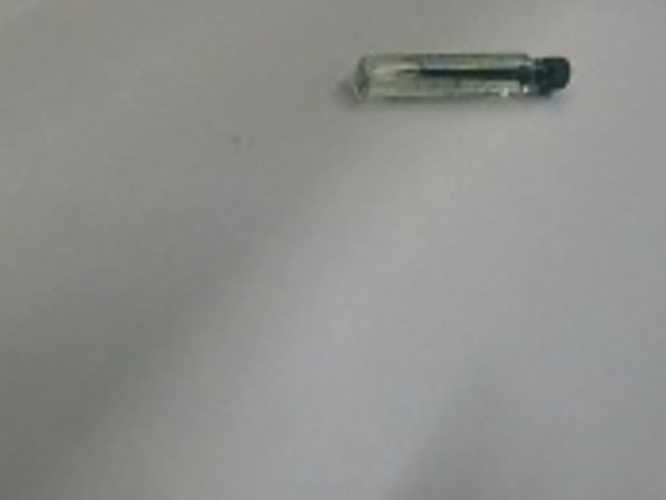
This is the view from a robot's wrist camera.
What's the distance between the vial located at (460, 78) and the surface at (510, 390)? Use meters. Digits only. 0.080
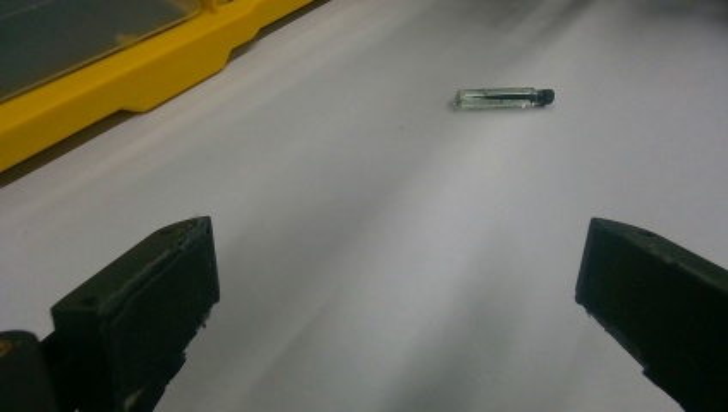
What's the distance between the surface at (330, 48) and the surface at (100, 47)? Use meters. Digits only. 0.117
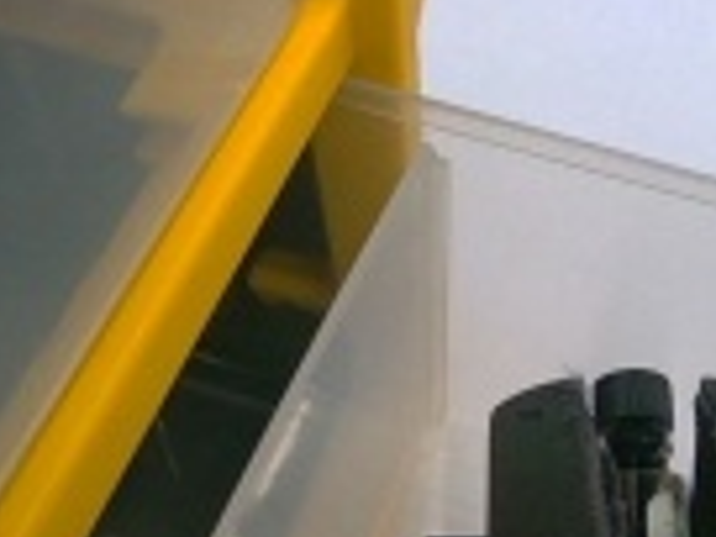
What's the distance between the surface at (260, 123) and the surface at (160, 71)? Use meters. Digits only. 0.013
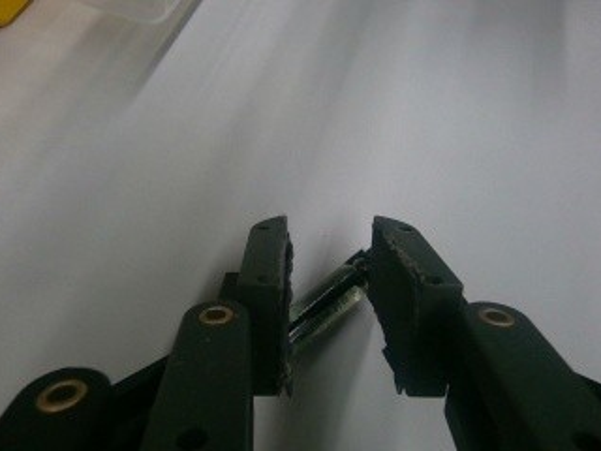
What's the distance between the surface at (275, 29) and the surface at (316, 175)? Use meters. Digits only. 0.069
